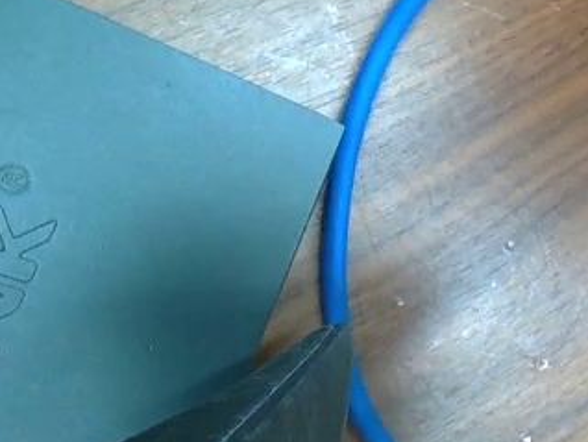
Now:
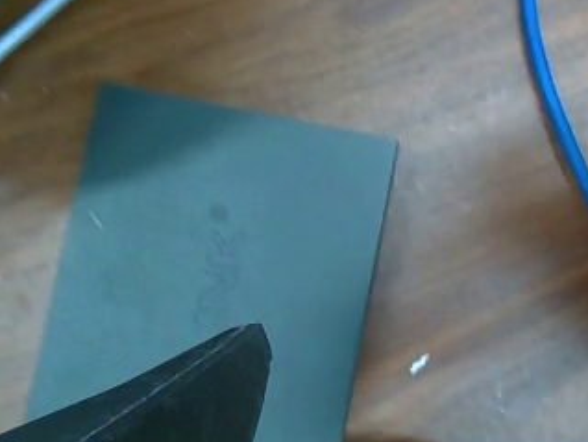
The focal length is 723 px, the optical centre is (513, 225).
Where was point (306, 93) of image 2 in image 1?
out of view
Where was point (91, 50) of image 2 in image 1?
out of view
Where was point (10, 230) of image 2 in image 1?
out of view
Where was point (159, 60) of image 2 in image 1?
out of view
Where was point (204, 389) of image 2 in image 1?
on the gripper
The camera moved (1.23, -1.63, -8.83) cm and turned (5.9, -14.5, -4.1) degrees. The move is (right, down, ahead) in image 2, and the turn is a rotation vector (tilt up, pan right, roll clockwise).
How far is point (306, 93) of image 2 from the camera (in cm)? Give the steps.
Match in image 1: out of view, so can't triangulate
Depth ≈ 27.0 cm
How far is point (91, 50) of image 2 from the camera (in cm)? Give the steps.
Match in image 1: out of view, so can't triangulate
Depth ≈ 25.7 cm
